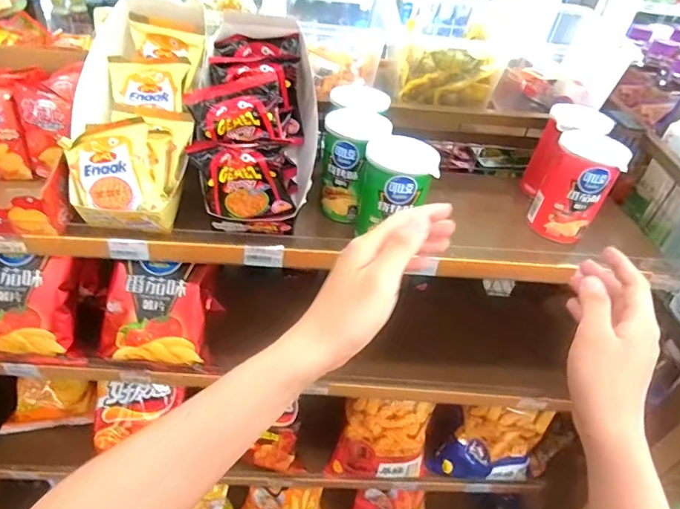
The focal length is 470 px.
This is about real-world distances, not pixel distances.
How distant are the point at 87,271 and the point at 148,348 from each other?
167 millimetres

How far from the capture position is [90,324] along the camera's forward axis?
72.5 cm

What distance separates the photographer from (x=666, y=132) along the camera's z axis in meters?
0.69

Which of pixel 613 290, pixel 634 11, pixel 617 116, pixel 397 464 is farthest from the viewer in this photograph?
pixel 634 11

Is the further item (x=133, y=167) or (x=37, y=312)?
(x=37, y=312)

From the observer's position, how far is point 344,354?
0.34m

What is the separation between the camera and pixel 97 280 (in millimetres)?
702

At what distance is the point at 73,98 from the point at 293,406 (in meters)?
0.51

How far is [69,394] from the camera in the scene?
794mm

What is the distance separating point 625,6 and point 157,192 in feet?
7.47

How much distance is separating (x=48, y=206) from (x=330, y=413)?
76.6cm

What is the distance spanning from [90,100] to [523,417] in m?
0.74

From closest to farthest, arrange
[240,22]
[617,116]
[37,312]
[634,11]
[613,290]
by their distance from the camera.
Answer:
[613,290]
[240,22]
[37,312]
[617,116]
[634,11]

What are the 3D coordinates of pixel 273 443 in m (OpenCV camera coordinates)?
(-0.108, 0.300, 0.755)

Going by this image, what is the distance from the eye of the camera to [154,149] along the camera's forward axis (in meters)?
0.51

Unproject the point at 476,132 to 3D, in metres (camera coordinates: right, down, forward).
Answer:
(0.200, -0.181, 0.709)

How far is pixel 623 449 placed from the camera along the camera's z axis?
0.35 m

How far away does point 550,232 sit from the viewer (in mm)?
591

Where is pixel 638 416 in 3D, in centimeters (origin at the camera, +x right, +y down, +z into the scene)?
(22.4, 12.2, 37.6)

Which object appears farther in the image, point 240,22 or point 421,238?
point 240,22

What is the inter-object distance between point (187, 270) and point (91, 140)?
0.21 metres

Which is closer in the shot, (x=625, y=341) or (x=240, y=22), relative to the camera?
(x=625, y=341)

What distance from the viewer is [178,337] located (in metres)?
0.62
